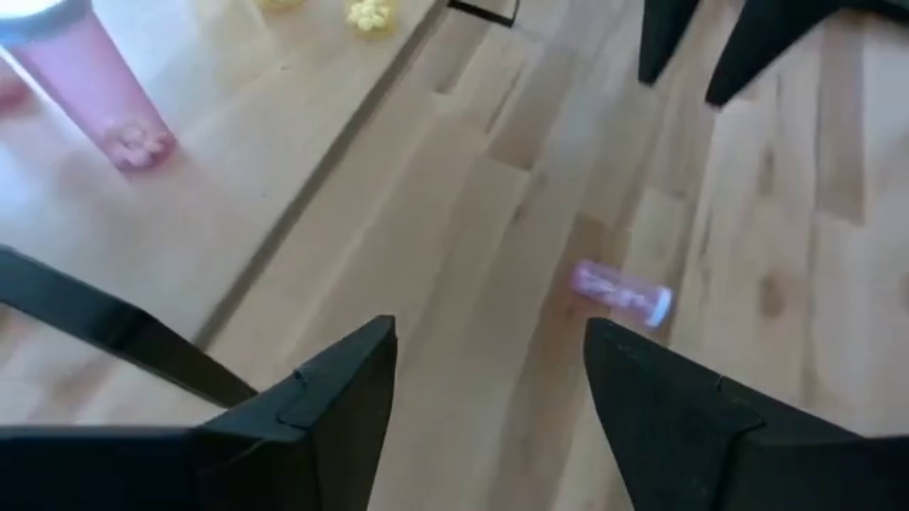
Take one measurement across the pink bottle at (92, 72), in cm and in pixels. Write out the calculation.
Physical size: about 2.4 cm
Edge pixels: (58, 104), (117, 51)
Size in the image = sqrt((117 - 58)^2 + (104 - 51)^2) = 79 px
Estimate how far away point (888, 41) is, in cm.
48.0
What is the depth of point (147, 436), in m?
0.034
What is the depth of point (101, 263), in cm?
14.7
